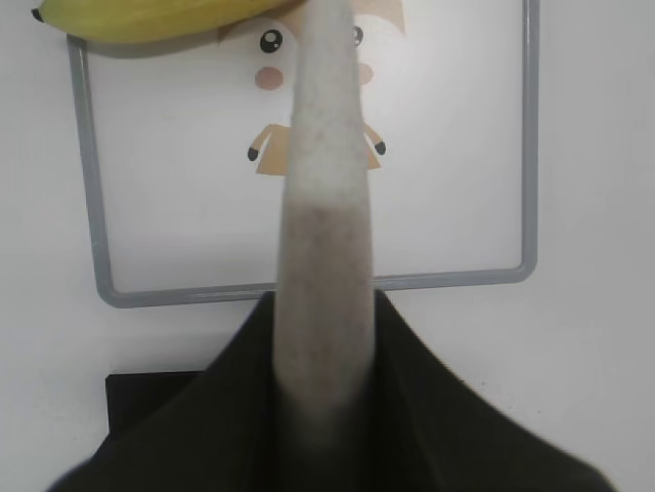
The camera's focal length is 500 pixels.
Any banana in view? yes
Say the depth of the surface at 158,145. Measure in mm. 242
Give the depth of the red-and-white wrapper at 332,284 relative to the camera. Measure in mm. not in frame
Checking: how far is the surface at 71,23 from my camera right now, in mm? 209
